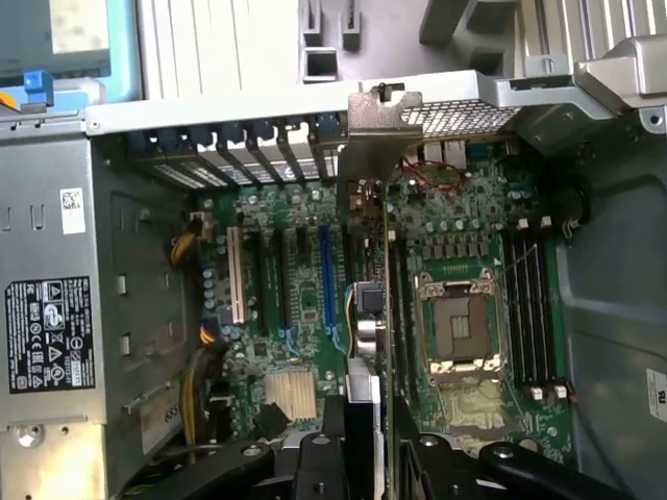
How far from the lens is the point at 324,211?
1.237ft

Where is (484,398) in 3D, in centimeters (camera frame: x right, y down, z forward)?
(13.5, 12.8, 36.5)

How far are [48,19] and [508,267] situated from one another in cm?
48.7

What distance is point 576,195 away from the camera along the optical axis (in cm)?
32.7

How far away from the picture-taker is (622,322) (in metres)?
0.281

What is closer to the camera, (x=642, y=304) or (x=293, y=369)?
(x=642, y=304)

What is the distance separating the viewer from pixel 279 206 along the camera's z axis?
14.93 inches

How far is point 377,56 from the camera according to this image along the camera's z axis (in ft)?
1.288

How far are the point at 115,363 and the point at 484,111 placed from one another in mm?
293

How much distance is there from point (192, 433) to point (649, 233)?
1.081 ft

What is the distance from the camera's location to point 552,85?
23.9 centimetres

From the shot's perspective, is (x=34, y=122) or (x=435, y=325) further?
(x=435, y=325)

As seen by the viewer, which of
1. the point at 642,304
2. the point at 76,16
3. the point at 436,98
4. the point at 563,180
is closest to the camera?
the point at 436,98

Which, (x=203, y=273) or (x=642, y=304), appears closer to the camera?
(x=642, y=304)

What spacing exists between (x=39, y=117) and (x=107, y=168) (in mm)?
44

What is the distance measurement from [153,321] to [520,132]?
1.032ft

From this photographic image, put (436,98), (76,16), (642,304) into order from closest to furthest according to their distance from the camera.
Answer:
(436,98) < (642,304) < (76,16)

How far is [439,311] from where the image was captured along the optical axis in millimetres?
368

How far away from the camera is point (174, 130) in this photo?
25.8 cm

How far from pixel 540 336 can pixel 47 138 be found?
39.8cm

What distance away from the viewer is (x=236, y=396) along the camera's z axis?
14.69 inches

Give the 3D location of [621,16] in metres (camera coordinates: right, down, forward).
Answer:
(0.278, -0.229, 0.390)

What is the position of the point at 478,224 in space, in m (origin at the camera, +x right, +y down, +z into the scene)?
(0.130, -0.027, 0.364)
